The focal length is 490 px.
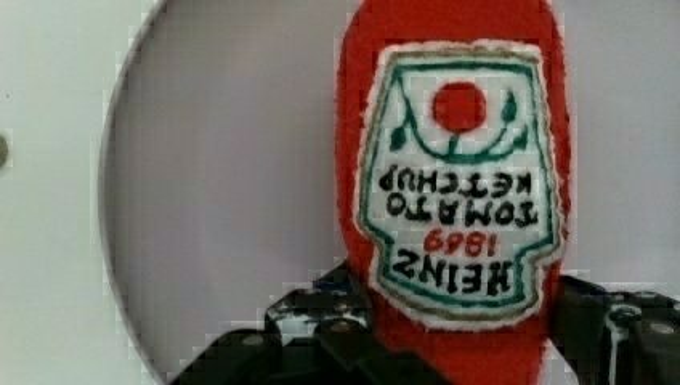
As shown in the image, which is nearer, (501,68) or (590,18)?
(501,68)

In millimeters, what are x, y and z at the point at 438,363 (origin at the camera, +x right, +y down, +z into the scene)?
(25, 48, 136)

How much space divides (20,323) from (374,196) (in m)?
0.152

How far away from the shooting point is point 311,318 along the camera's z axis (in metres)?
0.114

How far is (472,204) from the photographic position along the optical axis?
0.129m

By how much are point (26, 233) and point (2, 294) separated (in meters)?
0.025

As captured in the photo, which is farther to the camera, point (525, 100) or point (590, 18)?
point (590, 18)

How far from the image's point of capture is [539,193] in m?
0.130

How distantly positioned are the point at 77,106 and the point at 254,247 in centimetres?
8.4

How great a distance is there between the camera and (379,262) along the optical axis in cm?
13.4

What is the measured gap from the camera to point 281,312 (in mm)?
119

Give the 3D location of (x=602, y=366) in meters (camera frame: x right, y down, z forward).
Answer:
(0.062, 0.044, 0.121)

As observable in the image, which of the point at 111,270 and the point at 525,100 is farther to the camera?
the point at 111,270

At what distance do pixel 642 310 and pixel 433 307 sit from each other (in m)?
0.050

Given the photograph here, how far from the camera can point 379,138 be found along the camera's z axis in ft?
0.430

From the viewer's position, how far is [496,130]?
128 millimetres

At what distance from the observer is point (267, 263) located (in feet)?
0.641

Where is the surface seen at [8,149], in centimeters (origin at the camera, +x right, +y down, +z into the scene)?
(-12.6, -1.4, 18.5)

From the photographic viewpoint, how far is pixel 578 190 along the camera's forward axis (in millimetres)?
200

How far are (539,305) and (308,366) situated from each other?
2.63 inches

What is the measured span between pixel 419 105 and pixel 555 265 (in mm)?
57
